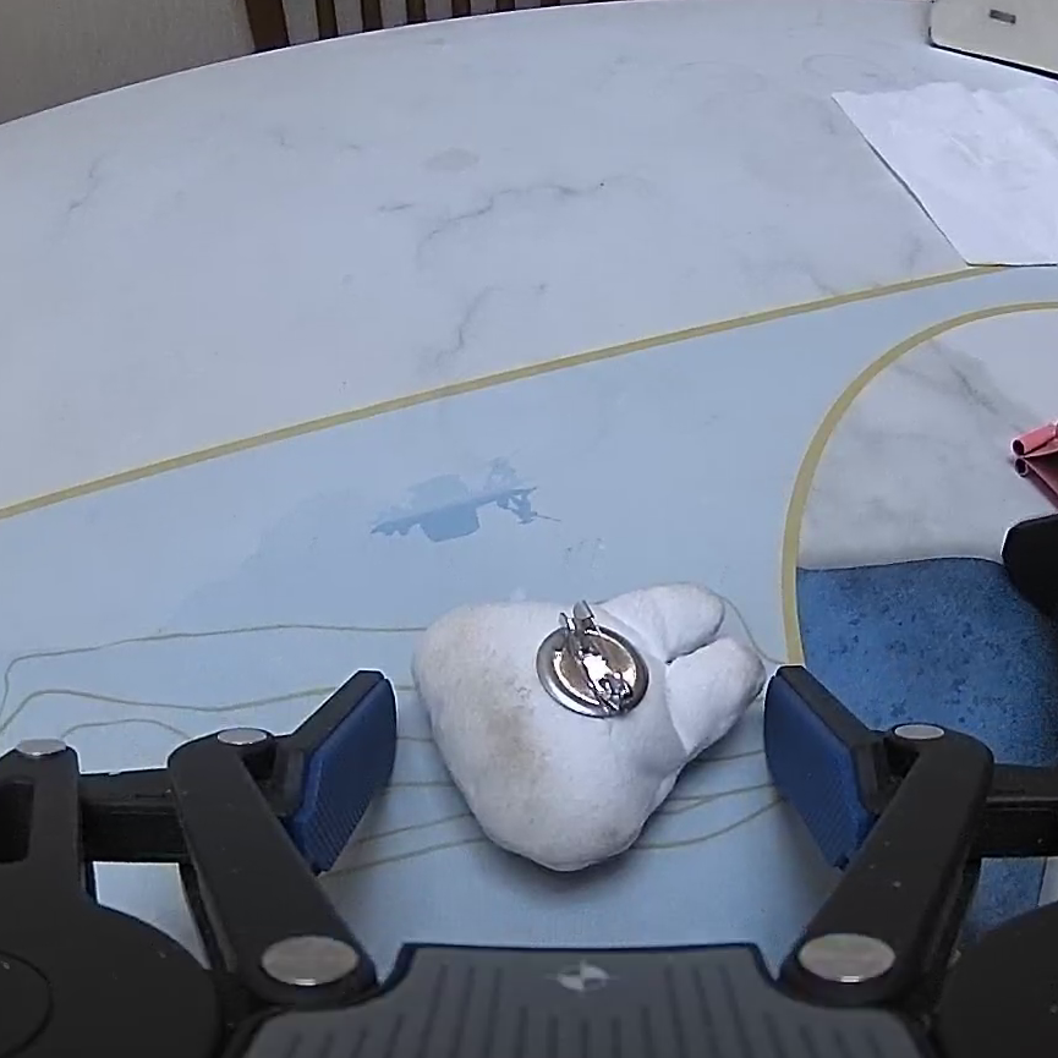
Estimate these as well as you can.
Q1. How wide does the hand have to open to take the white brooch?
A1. 53 millimeters

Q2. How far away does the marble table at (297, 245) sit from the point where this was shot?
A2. The marble table sits about 287 millimeters away.

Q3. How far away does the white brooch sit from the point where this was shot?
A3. The white brooch sits about 136 millimeters away.

